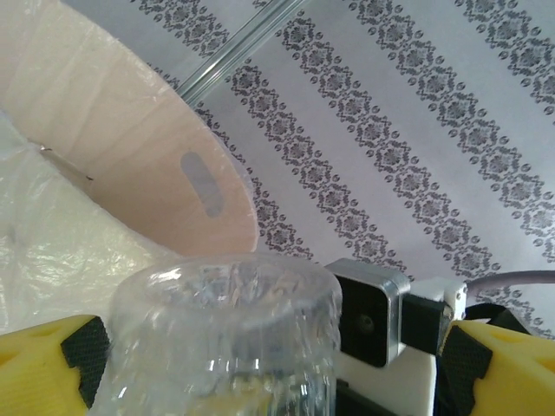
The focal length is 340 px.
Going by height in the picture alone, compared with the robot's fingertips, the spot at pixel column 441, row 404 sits lower.
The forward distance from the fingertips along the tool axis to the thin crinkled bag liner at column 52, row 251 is 0.060 meters.
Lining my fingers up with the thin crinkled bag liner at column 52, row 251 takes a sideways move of 0.101 meters to the left.
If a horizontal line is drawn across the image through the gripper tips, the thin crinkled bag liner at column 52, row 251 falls above it.
